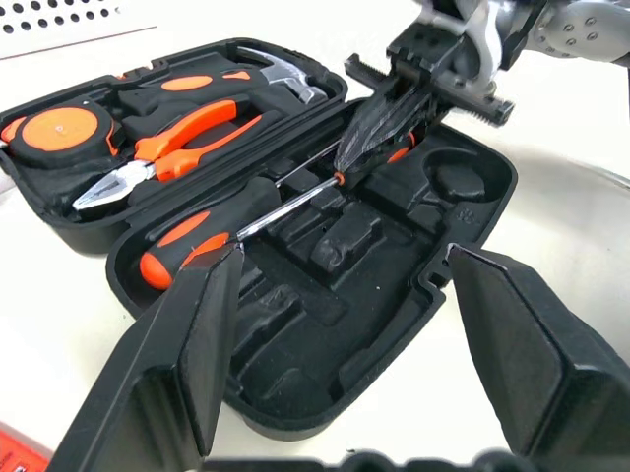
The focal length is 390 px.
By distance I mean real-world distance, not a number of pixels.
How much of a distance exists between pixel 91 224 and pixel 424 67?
0.201 m

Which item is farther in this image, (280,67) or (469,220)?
(280,67)

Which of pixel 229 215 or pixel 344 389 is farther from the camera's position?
pixel 229 215

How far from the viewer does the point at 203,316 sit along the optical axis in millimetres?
70

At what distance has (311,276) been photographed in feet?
0.690

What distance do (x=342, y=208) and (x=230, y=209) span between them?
0.066 metres

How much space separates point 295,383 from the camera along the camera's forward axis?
0.559 ft

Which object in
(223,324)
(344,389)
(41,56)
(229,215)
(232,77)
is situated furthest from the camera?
(41,56)

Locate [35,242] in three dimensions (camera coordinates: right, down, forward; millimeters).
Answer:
(-161, 3, 222)

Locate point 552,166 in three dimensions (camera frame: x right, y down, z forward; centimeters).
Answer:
(20.5, -6.1, 32.5)

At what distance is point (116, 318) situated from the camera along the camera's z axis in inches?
7.70

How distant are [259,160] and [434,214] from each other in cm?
11.7

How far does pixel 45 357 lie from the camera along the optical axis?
0.591 ft

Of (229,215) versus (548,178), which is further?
(548,178)

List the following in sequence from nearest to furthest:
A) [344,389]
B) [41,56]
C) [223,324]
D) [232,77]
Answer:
[223,324] → [344,389] → [232,77] → [41,56]

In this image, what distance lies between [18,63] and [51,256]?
0.268 metres

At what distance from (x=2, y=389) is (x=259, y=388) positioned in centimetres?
11.6

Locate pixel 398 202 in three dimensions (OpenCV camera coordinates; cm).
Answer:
(5.4, -2.3, 24.6)

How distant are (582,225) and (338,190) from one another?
0.612ft

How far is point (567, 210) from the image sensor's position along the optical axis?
11.37 inches

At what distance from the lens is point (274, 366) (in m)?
0.175

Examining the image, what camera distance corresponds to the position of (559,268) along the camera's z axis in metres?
0.249

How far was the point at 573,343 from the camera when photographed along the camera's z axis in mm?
61
